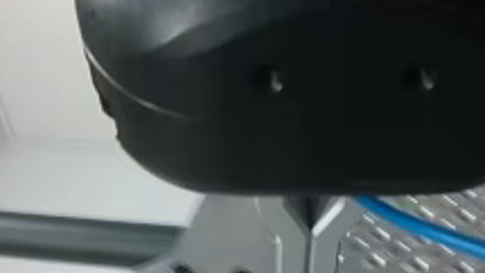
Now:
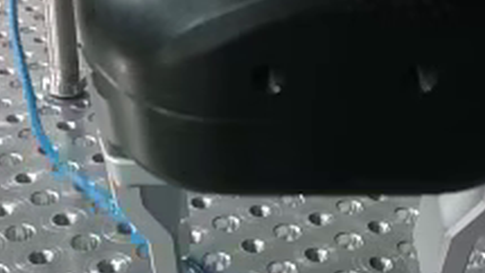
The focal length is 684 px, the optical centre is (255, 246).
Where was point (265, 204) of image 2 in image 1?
out of view
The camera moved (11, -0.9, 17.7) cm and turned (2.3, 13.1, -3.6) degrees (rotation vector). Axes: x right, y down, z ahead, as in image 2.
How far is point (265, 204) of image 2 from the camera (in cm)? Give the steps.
Match in image 1: out of view, so can't triangulate
Estimated depth ~ 23.3 cm
